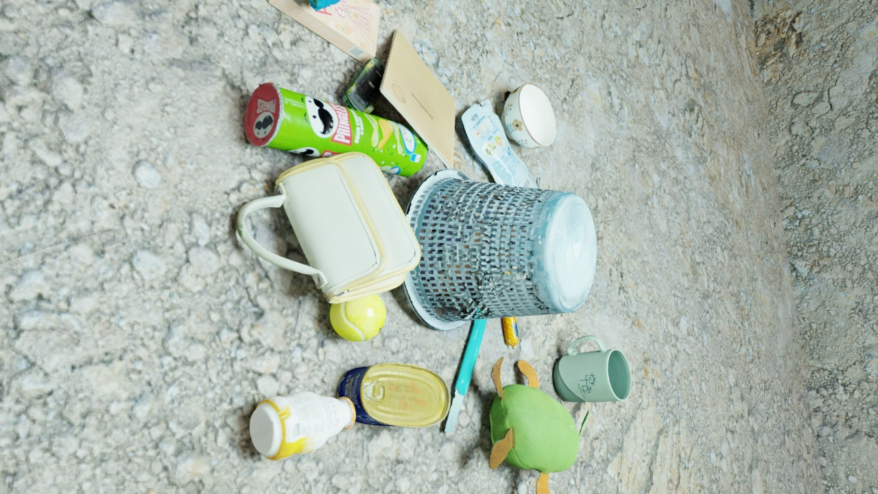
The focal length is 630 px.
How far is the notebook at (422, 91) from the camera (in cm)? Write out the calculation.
Opposite edges: (395, 30), (451, 168)
Real span across the view ≈ 21.0 cm
Span in pixels = √((451 - 395)² + (168 - 30)²) = 149 px
Distance from the camera = focal length × real span / span in pixels = 630 × 21.0 / 149 = 88.8 cm
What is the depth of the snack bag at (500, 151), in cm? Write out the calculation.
Opposite edges: (474, 103), (523, 187)
Real span across the view ≈ 16.1 cm
Span in pixels = √((523 - 474)² + (187 - 103)²) = 97 px
Distance from the camera = focal length × real span / span in pixels = 630 × 16.1 / 97 = 104.6 cm
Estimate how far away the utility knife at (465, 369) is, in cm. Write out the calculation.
Opposite edges: (481, 318), (447, 433)
Real span across the view ≈ 17.1 cm
Span in pixels = √((481 - 447)² + (433 - 318)²) = 120 px
Distance from the camera = focal length × real span / span in pixels = 630 × 17.1 / 120 = 89.8 cm
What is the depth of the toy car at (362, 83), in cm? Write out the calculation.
Opposite edges: (375, 57), (355, 109)
Real span across the view ≈ 7.5 cm
Span in pixels = √((375 - 355)² + (109 - 57)²) = 56 px
Distance from the camera = focal length × real span / span in pixels = 630 × 7.5 / 56 = 84.4 cm
